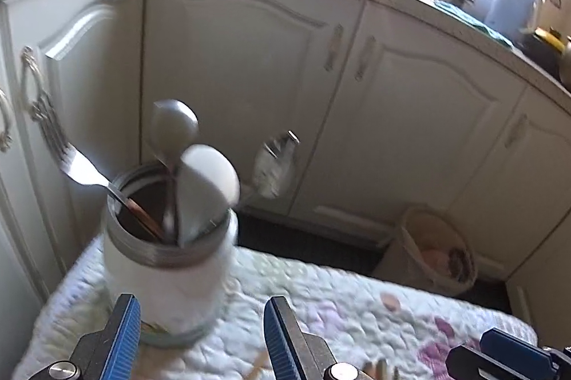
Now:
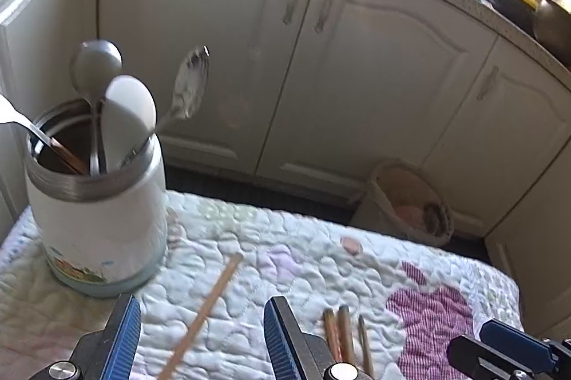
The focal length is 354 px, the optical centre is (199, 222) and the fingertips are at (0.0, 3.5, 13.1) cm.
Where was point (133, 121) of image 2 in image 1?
[213, 191]
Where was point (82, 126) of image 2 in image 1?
[157, 187]
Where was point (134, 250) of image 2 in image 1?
[199, 305]
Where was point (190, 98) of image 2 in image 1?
[275, 181]
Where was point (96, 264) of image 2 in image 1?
[164, 319]
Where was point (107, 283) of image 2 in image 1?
[171, 336]
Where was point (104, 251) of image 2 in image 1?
[172, 305]
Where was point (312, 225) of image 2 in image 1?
[355, 282]
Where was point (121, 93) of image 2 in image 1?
[200, 161]
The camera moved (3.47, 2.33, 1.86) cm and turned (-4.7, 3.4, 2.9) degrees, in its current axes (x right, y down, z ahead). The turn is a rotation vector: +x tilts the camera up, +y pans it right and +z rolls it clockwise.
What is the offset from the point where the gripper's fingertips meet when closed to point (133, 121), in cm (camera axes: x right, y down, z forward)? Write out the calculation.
Same point in image 1: (213, 191)
Lens distortion: small
Corrected for the turn = (213, 191) rotated by (4.7, -3.4, -2.9) degrees = (190, 161)
Disparity in x = 190 − 133 = 57 px
Pixels from centre = 190 − 199 = -9 px
Depth = (focal length × move right − pixels from centre × move ahead) ÷ disparity = (354 × 3.47 − (-9) × 1.86) ÷ 57 = (1228.38 − (-16.74)) ÷ 57 = 1245.12 ÷ 57 = 21.8 cm
Right of the camera ≈ -4.3 cm
Down from the camera ≈ -6.6 cm
From the fingertips = (right, down, depth) − fingertips = (-4.3, -6.6, 21.8) − (0.0, 3.5, 13.1) = (-4.3, -10.1, 8.7) cm
Between the fingers? no
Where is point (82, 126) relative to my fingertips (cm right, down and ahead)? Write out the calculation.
Same point in image 1: (157, 187)
Lens distortion: too large to triangulate
Estimated depth ≈ 23.3 cm
Right of the camera ≈ -8.2 cm
Down from the camera ≈ -6.8 cm
From the fingertips = (right, down, depth) − fingertips = (-8.2, -6.8, 23.3) − (0.0, 3.5, 13.1) = (-8.2, -10.3, 10.2) cm
Between the fingers? no
